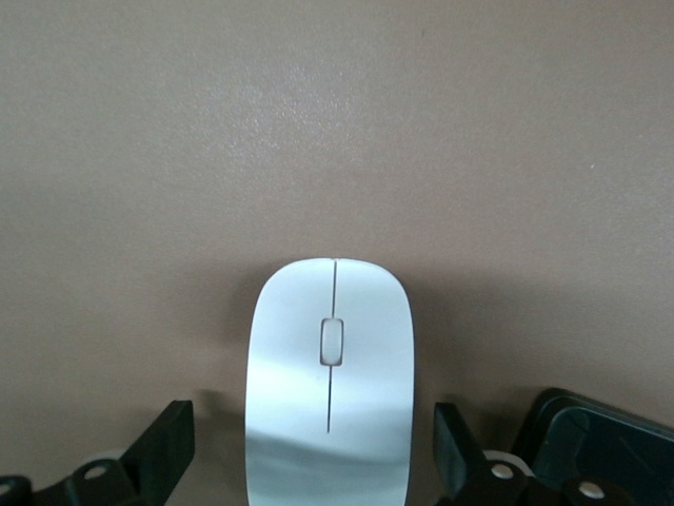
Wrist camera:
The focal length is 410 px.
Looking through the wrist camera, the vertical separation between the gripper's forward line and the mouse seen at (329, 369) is 25 mm up.
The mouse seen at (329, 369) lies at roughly 141 mm from the camera.
